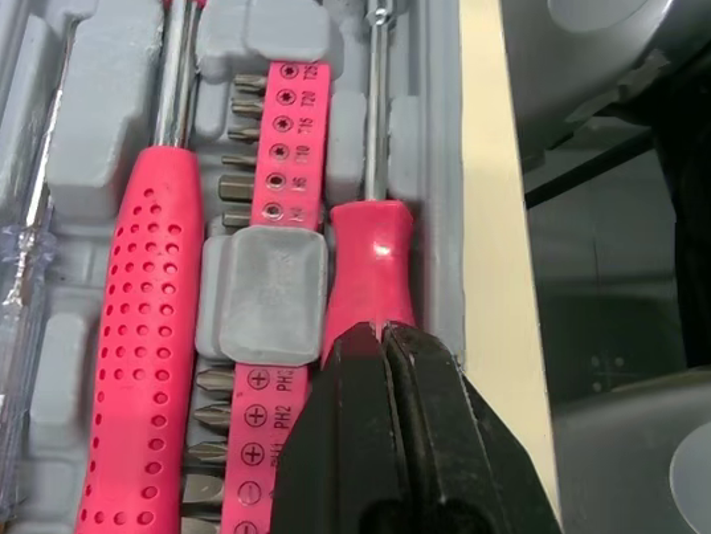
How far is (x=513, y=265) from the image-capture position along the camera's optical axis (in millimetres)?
144

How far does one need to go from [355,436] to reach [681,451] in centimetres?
20.4

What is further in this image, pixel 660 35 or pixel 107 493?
pixel 660 35

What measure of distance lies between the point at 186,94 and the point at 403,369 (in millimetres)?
93

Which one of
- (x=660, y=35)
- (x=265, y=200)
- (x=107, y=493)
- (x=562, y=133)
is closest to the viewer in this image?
(x=107, y=493)

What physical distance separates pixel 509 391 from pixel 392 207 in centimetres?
5.6

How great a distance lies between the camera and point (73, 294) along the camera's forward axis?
0.116 meters

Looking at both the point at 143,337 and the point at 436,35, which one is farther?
the point at 436,35

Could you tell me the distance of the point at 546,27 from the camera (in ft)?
0.900

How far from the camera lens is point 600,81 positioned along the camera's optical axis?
26.8cm

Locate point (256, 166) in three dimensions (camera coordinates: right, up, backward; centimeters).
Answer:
(-2.4, 2.4, -12.7)

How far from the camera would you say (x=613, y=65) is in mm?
260

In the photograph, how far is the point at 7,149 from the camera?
0.385 feet

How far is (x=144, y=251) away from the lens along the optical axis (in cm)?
11.3

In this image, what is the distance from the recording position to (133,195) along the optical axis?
118mm

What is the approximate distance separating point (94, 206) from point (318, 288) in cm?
5.6

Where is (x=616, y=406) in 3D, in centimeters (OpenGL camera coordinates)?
(12.0, -6.4, -24.1)

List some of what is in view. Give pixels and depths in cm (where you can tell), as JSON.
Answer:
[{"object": "bit strip", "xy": [265, 142], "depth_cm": 12.5}, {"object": "pink screwdriver", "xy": [366, 255], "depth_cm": 11.5}, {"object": "clear tester", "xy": [4, 353]}]
